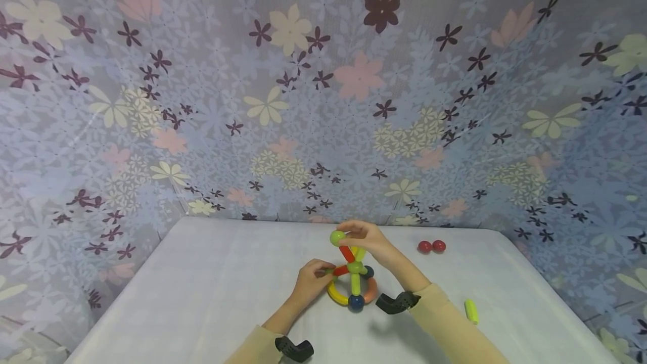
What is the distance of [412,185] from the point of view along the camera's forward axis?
65.0 cm

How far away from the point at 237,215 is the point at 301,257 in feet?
0.866

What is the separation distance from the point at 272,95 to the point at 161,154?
0.344 m

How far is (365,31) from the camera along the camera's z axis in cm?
39.8

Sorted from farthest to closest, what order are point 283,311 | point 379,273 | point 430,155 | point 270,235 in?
point 270,235
point 379,273
point 430,155
point 283,311

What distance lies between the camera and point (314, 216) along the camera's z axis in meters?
0.762

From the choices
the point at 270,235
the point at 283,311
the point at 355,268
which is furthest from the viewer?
the point at 270,235

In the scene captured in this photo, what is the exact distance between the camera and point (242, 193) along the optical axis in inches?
27.48

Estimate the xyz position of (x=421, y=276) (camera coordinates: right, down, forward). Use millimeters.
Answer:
(186, 186, 431)

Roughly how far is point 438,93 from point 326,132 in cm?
23.7

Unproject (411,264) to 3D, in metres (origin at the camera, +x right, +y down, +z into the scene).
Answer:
(0.174, 0.168, 0.444)

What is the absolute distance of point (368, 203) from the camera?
700mm

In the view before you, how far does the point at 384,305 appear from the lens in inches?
16.98

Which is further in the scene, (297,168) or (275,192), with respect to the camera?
(275,192)

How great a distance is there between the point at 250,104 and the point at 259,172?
0.198 meters

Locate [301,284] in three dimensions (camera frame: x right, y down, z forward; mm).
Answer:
(-32, 240, 513)

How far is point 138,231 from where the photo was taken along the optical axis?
0.596 m

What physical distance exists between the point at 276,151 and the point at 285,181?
105mm

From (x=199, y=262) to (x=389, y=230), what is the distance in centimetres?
55.2

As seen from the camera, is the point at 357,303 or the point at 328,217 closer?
the point at 357,303

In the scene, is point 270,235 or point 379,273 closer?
point 379,273

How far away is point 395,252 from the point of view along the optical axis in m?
0.455

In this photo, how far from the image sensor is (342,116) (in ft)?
1.647
